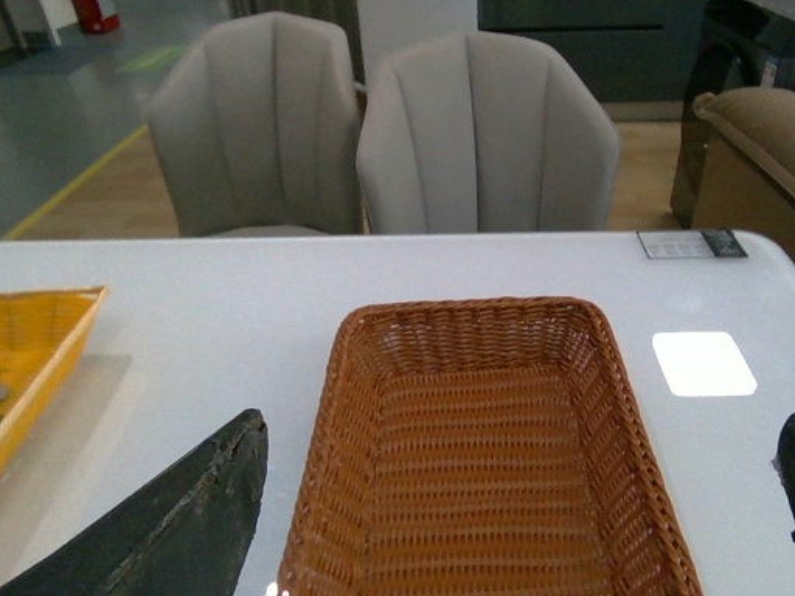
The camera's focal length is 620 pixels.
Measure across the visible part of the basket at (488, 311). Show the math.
Actual size: about 23.8 cm
Edges: (303, 477), (662, 477)
Apparent size = 662 - 303 = 359 px
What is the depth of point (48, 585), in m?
0.06
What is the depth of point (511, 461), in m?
0.50
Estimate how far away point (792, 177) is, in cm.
120.3
